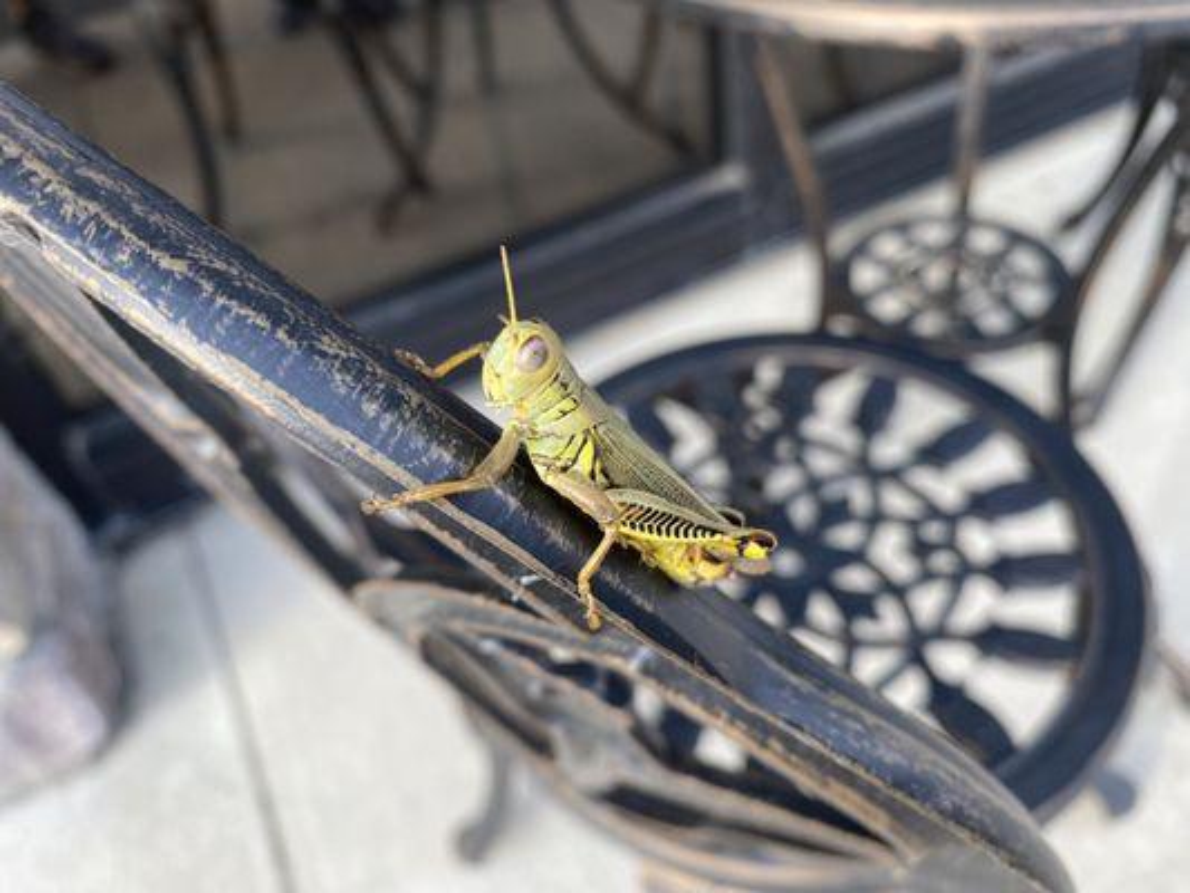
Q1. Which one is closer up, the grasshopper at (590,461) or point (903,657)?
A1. the grasshopper at (590,461)

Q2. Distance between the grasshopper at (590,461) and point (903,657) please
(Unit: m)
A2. 0.085 m

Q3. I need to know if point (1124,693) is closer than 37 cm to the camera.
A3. yes

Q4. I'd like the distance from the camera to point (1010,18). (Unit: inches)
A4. 9.2 in

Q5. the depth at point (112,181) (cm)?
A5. 13.2 cm

